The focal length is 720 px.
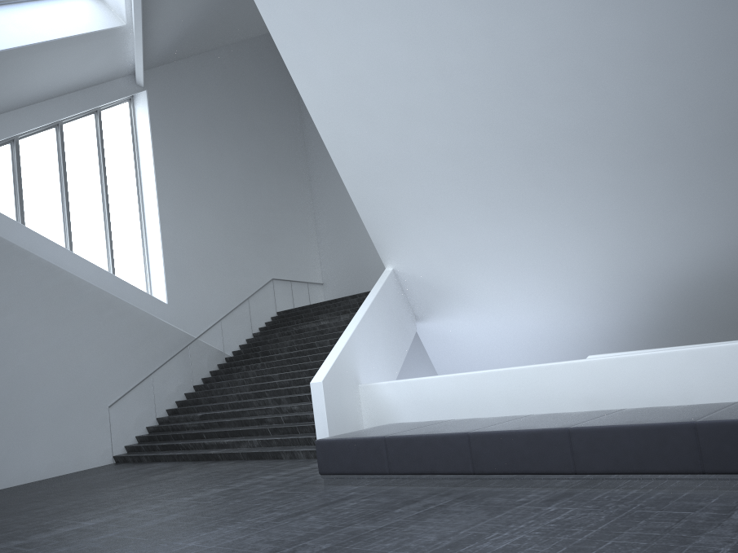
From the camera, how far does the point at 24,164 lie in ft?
53.1

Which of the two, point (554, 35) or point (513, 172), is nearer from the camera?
point (554, 35)

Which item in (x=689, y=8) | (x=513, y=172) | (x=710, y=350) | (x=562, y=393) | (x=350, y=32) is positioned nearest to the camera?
(x=689, y=8)

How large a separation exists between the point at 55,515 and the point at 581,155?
30.8 ft

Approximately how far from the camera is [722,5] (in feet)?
28.6

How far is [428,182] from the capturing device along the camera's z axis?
1423 centimetres

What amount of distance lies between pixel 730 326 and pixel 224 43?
17.1 meters

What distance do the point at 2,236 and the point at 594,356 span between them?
11.8 m

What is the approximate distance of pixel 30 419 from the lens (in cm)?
1448

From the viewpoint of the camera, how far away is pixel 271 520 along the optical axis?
281 inches

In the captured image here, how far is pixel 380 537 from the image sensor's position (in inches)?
230

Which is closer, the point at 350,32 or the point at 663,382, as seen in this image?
the point at 663,382

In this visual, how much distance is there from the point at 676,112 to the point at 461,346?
1015 centimetres

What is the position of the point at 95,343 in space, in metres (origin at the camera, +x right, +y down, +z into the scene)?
(-6.22, 1.52, 16.37)

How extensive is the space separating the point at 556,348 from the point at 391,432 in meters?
9.25

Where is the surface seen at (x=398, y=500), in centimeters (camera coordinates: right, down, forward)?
(30, 229, 736)

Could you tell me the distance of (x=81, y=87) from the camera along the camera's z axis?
17.2 meters

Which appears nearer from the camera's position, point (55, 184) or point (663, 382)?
point (663, 382)

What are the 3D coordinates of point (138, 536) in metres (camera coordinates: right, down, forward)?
(-2.32, 2.61, 7.22)

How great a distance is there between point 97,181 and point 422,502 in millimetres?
14051

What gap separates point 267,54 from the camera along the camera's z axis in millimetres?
25866

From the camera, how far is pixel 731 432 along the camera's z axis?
19.5 feet

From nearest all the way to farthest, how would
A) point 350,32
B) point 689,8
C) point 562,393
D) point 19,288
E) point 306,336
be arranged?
point 689,8, point 562,393, point 350,32, point 19,288, point 306,336
